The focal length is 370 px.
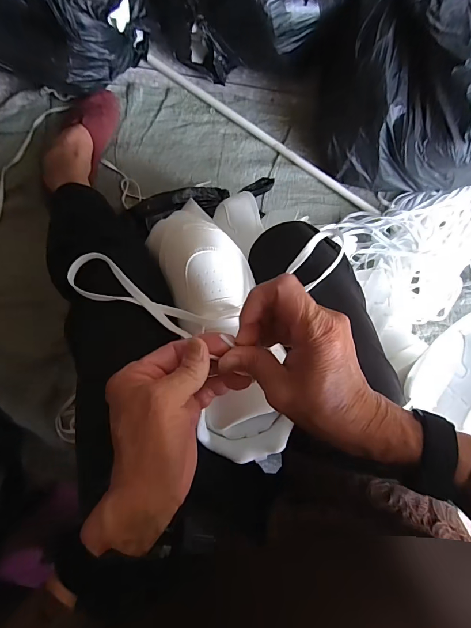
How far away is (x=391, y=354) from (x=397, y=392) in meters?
0.243

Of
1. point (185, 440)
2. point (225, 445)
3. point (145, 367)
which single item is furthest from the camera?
point (225, 445)

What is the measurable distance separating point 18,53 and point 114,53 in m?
0.161

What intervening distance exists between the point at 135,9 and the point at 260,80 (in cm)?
27.8

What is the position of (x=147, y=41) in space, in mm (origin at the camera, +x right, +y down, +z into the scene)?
(-180, -570, 814)

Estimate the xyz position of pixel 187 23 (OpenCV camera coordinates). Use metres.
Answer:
(-0.087, -0.551, 0.738)

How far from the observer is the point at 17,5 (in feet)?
1.963

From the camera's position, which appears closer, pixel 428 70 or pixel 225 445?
pixel 225 445

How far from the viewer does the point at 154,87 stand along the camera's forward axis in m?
0.823

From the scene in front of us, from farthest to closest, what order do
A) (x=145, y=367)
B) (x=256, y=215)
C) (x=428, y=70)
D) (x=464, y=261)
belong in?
(x=464, y=261) > (x=428, y=70) > (x=256, y=215) > (x=145, y=367)

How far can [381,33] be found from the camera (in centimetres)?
63.9

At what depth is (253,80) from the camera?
844 millimetres

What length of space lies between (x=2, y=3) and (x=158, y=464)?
2.426 feet

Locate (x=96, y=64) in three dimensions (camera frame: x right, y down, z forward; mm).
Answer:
(-241, -435, 682)

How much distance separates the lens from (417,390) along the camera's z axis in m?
0.612

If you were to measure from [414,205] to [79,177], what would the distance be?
70.3cm

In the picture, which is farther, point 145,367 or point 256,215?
point 256,215

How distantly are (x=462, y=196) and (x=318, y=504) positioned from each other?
81.0 centimetres

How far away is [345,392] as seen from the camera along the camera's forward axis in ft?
0.802

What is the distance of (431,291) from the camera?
812 mm

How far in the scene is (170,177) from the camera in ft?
2.660

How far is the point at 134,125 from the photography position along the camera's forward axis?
2.672 ft
